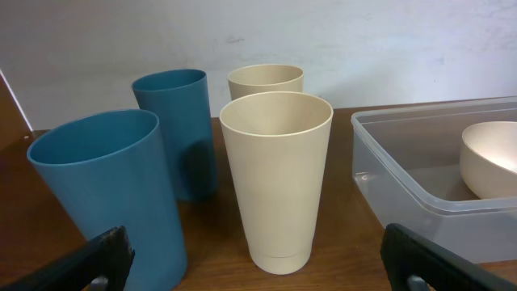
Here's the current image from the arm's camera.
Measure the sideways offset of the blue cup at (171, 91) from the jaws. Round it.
9cm left
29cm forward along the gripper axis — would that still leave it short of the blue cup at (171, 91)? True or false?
false
